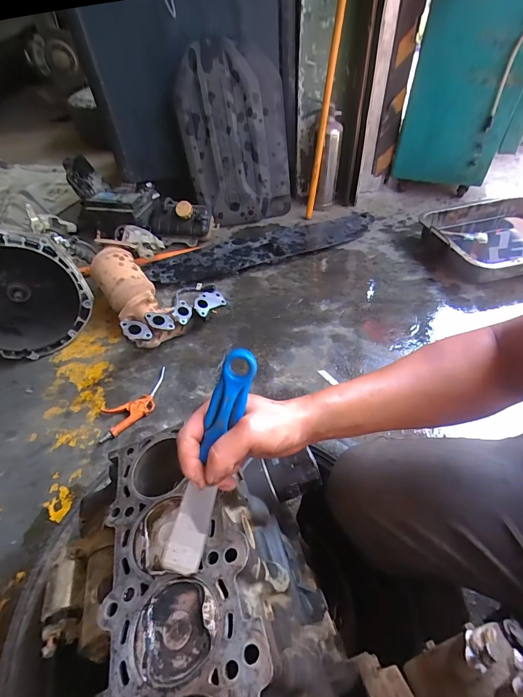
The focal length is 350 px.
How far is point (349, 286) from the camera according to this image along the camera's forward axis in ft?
3.892

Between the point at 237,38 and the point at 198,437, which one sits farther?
the point at 237,38

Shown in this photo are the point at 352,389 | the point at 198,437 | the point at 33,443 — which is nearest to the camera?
the point at 198,437

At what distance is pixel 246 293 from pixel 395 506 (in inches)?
34.78

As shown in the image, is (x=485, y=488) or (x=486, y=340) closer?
(x=486, y=340)

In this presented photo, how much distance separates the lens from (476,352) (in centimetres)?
35.4

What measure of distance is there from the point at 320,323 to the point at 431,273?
46.9 centimetres

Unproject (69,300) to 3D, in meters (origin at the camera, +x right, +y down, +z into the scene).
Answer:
(-0.626, -0.156, 1.139)

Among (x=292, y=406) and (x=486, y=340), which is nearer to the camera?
(x=292, y=406)

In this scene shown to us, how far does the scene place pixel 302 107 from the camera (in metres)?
1.389

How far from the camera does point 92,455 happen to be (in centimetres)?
80.8

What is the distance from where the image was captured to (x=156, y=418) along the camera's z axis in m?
0.865

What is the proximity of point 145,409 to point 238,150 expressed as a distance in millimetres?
1040

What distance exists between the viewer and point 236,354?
0.939ft

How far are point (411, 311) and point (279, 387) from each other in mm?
505

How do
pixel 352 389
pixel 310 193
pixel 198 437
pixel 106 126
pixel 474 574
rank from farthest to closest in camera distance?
pixel 310 193 > pixel 106 126 > pixel 474 574 > pixel 352 389 > pixel 198 437

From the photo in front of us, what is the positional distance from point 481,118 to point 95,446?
1823 mm

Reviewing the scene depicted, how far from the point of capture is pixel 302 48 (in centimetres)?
128.2

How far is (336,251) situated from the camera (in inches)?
53.29

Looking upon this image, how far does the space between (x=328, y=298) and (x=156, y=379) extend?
607 millimetres

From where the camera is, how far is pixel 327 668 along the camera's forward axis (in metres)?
0.372

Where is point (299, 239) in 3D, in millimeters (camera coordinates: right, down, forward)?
(150, -436, 1388)

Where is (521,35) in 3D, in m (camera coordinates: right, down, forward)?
(0.876, -1.056, 1.176)
